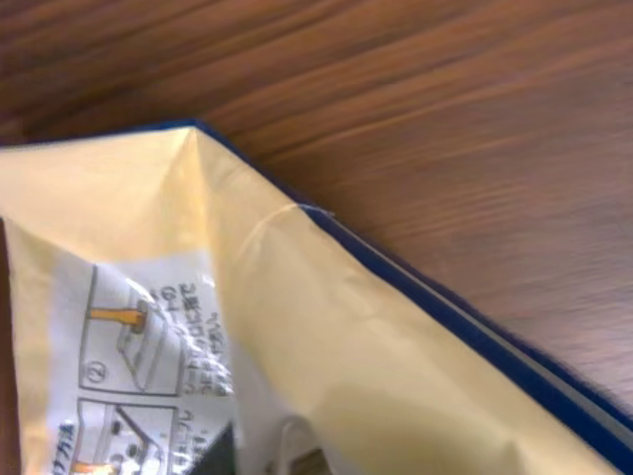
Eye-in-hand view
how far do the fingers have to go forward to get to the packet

1.2 cm

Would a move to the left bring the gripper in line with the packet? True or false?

true

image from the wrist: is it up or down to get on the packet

up

